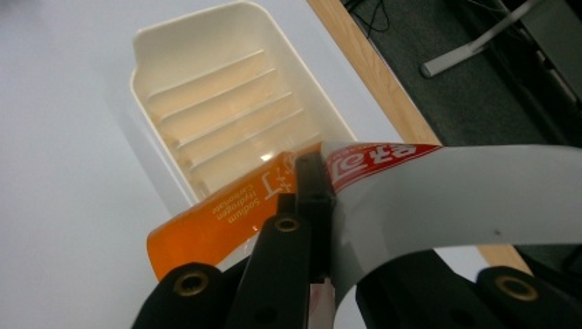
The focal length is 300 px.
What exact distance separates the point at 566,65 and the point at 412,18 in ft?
2.513

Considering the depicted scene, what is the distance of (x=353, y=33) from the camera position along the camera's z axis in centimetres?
47.8

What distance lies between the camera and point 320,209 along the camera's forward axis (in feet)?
0.268

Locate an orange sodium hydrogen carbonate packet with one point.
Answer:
[227, 218]

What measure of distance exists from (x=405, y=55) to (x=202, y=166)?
1.424 metres

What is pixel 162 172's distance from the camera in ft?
0.993

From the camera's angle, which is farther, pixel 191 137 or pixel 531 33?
pixel 531 33

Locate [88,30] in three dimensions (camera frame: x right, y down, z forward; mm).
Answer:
(-220, -146, 323)

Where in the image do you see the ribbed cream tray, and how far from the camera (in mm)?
[227,96], 295 mm

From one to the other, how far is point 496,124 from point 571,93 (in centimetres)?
49.1

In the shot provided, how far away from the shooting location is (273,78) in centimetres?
31.3

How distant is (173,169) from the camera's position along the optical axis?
12.09 inches

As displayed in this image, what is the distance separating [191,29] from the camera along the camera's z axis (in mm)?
271

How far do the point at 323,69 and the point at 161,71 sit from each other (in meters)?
0.215

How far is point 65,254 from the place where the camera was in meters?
0.258

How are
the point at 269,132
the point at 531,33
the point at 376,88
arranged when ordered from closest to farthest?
1. the point at 269,132
2. the point at 376,88
3. the point at 531,33

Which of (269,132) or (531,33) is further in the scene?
(531,33)

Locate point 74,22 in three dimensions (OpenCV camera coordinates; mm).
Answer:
(-233, -153, 320)

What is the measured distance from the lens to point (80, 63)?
1.015 feet
